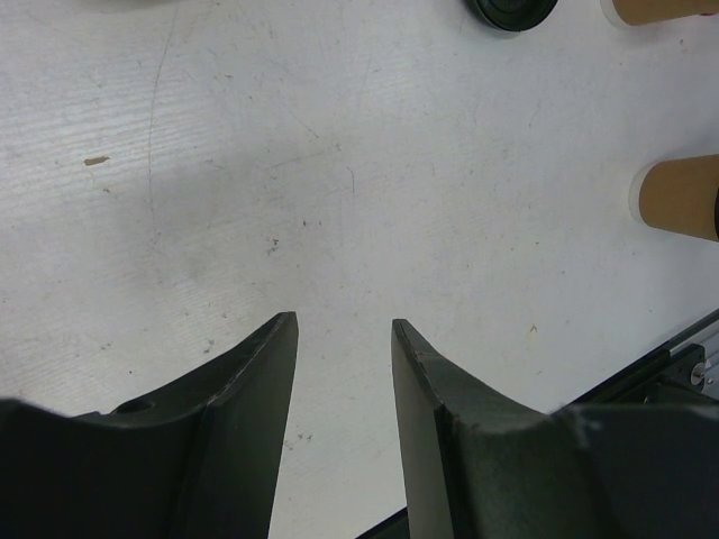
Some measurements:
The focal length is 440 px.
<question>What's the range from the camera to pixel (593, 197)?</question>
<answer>41.7 centimeters</answer>
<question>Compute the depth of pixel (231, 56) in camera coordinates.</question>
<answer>26.3 centimeters</answer>
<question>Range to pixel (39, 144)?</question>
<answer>23.3 centimeters</answer>
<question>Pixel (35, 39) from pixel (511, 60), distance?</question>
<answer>31.7 centimeters</answer>
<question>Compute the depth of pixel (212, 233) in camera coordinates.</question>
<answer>27.9 centimeters</answer>
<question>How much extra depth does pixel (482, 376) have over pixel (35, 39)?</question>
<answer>17.9 centimeters</answer>
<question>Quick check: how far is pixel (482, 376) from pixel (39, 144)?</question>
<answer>36.9 centimeters</answer>
